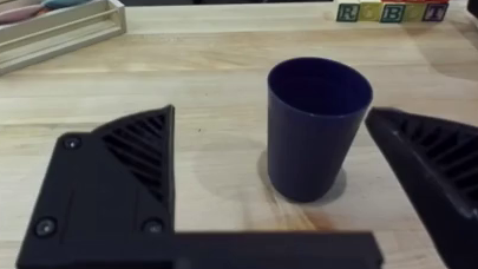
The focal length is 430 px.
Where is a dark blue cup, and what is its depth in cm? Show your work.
Location: (320, 91)
Opposite edges: (320, 58), (320, 197)
Apparent size = 197 - 58 = 139 px
Physical size ~ 11.2 cm
Depth = focal length * physical size / apparent size = 430 * 11.2 / 139 = 34.6 cm
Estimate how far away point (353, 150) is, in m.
0.406
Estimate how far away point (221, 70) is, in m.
0.521
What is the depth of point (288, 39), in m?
0.576
